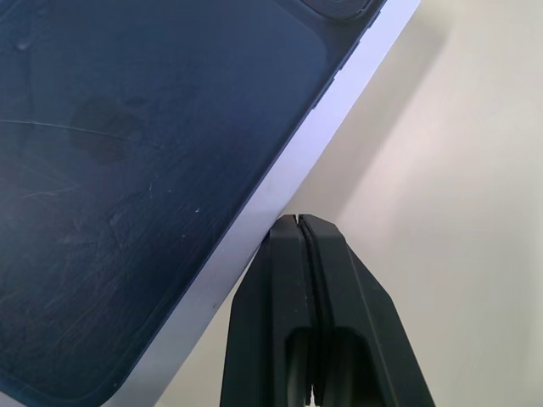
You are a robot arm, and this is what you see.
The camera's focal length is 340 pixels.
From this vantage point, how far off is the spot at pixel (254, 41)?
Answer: about 105 mm
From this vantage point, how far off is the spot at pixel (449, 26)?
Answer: about 154 mm
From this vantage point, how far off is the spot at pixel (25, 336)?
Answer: about 84 mm
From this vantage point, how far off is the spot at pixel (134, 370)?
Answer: about 78 mm
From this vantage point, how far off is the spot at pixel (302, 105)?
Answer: about 101 mm
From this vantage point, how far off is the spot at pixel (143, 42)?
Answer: about 102 mm
